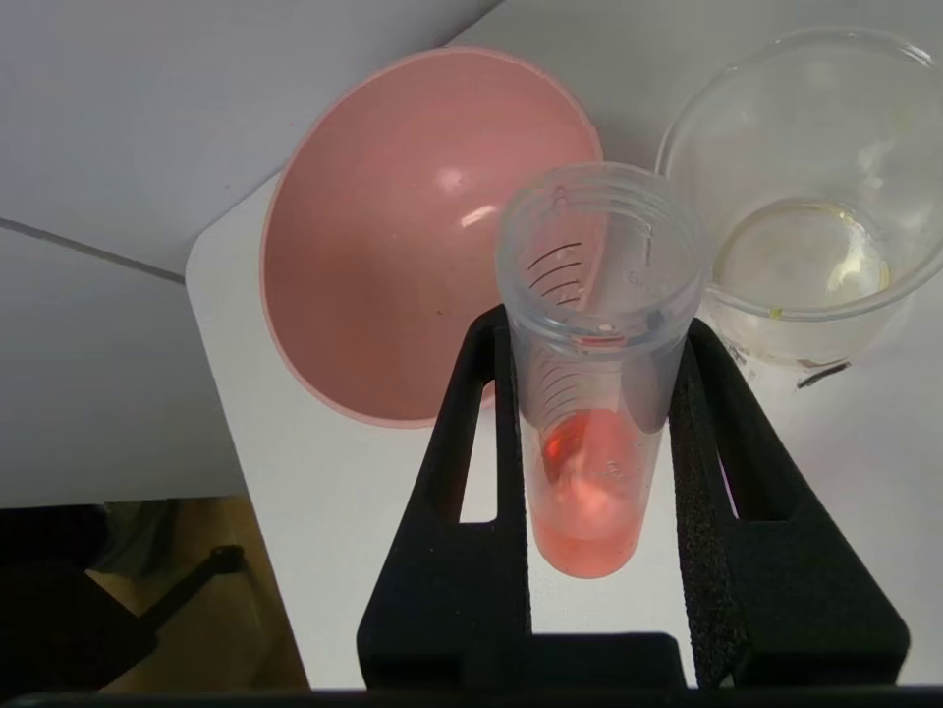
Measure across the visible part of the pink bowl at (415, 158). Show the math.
Real size ≈ 14.9 cm
Edge pixels: (302, 383), (509, 57)
Apparent size = √((509 - 302)² + (383 - 57)²) = 386 px
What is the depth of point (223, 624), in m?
1.276
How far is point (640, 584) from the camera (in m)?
0.266
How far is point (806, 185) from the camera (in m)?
0.255
